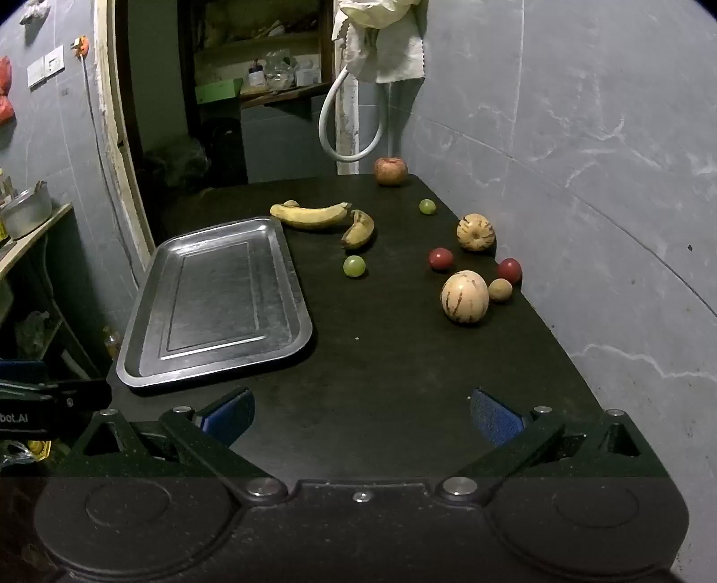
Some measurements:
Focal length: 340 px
Q1. Quick check: width of the apple, in m?
A1. 0.069m.

Q2. the long banana near <311, 215> or the white hose nearer to camera
A2. The long banana.

Q3. Which is nearer to us in this shot, the empty steel tray or the short spotted banana near <360, 231>?
A3. The empty steel tray.

